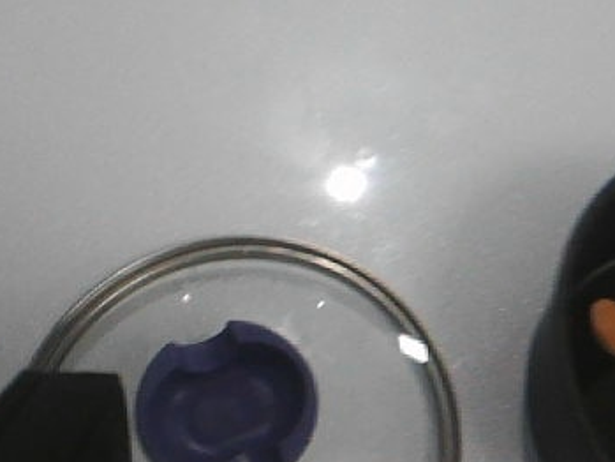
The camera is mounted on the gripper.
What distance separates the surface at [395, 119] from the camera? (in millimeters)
417
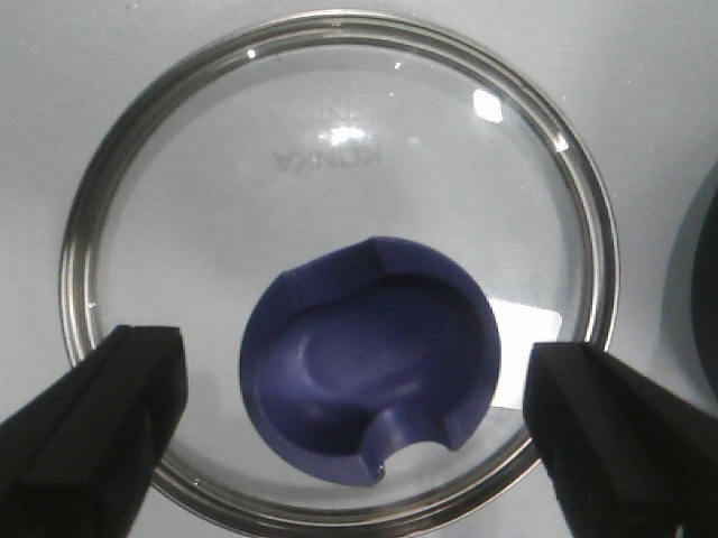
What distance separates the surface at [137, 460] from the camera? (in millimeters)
84
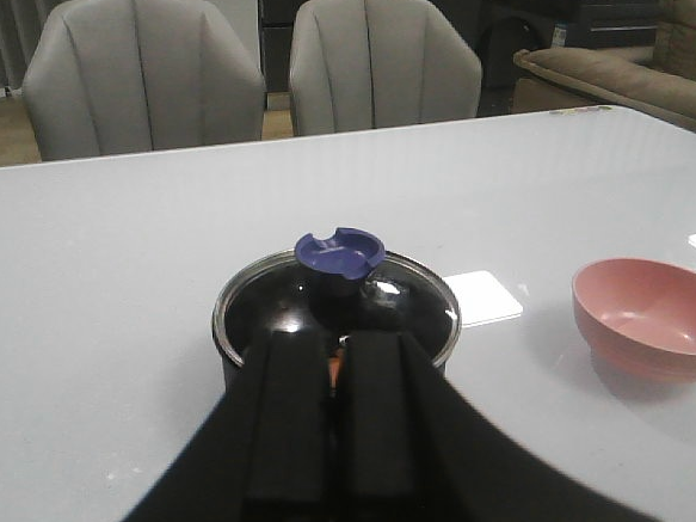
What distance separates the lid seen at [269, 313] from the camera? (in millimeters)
419
